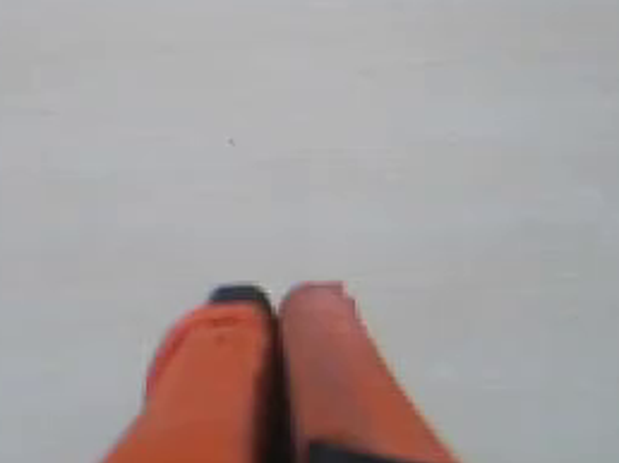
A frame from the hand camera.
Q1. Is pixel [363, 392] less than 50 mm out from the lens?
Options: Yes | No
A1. No

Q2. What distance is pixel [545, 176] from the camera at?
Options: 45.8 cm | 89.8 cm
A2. 45.8 cm

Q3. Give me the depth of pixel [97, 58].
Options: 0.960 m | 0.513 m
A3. 0.513 m

